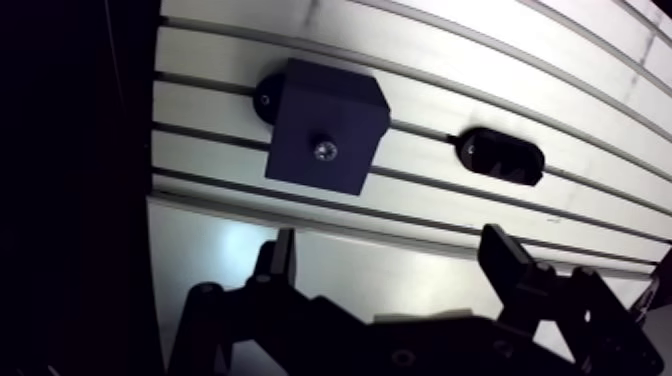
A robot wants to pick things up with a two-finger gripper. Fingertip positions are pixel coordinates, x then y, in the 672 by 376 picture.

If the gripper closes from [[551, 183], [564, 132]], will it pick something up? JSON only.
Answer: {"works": false, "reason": "misses"}

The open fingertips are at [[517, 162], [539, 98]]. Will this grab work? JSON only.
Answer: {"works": false, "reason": "finger_hits_object"}

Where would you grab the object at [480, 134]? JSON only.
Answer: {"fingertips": [[494, 186], [506, 118]]}

